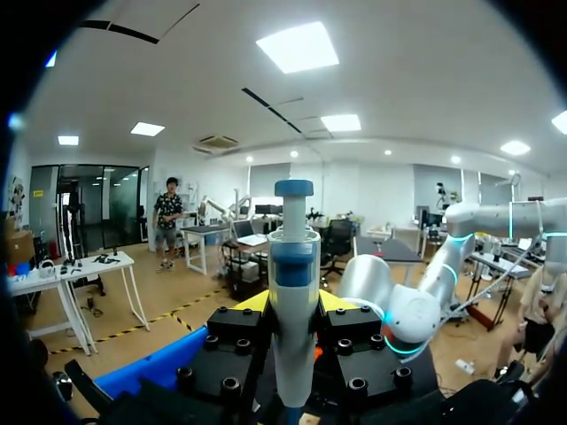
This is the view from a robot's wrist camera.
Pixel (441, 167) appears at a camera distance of 3.9 m.
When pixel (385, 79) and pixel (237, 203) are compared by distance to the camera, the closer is pixel (385, 79).
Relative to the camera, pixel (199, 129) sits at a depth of 3.0 m.
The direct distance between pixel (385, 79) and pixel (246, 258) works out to 3.2 m.
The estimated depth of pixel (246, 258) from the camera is 2.9 m.
